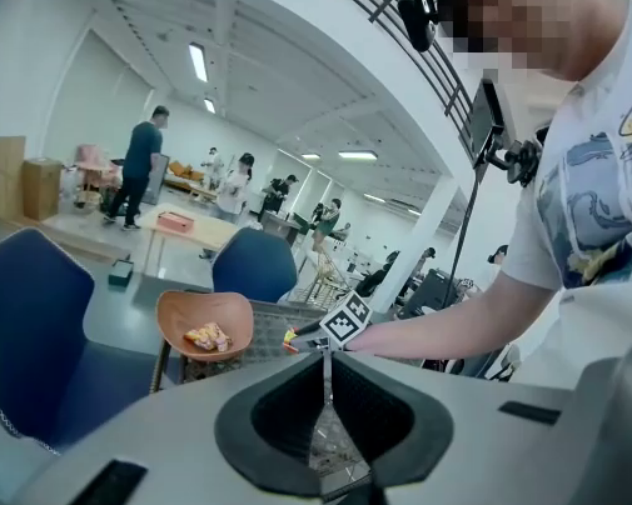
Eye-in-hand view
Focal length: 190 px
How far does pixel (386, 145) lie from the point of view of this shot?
about 3.16 m
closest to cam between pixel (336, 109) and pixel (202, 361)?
pixel (202, 361)
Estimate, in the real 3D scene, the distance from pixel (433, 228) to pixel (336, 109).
about 2.50 m
